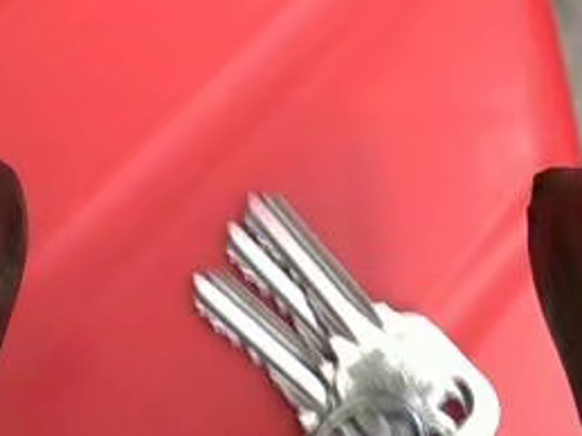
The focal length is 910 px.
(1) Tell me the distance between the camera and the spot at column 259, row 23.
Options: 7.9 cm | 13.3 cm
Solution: 13.3 cm
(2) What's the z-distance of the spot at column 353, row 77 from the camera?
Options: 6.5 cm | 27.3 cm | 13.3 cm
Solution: 13.3 cm
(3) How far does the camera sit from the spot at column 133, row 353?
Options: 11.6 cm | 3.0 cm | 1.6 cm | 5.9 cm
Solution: 11.6 cm
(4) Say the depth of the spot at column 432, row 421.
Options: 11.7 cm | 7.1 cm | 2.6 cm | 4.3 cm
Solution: 11.7 cm
